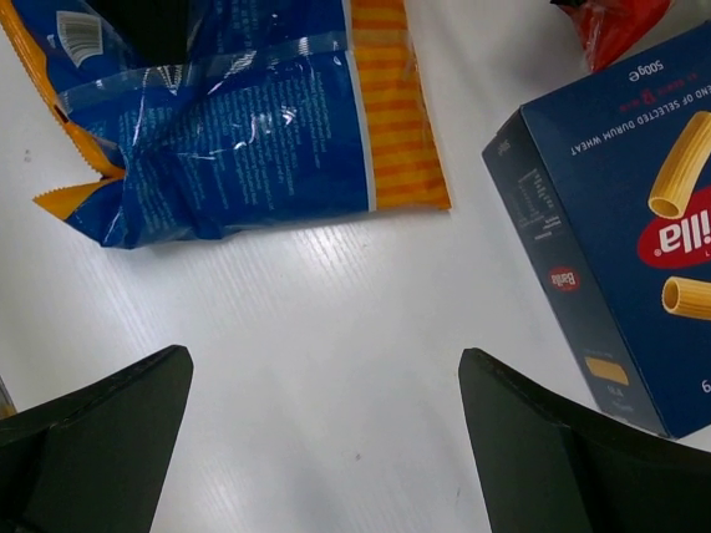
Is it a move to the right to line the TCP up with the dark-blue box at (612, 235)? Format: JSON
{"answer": true}
